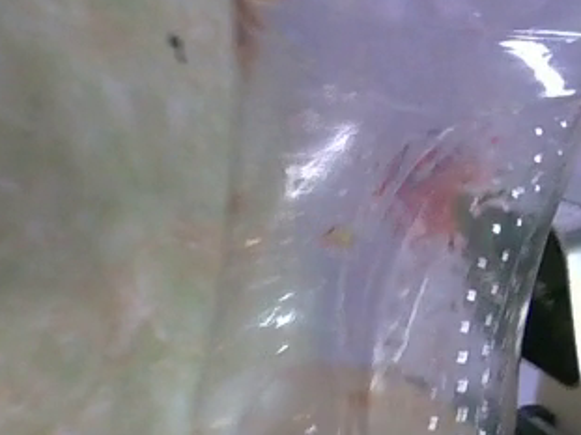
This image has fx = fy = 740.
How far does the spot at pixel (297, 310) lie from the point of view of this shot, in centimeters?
13.5 centimeters

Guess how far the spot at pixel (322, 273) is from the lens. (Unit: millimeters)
133 millimeters

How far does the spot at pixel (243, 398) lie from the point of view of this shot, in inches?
5.5 inches

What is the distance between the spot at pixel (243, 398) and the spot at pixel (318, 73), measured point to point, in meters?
0.061 meters

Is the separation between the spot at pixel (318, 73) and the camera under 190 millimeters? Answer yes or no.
yes

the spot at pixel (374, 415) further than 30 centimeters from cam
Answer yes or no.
no

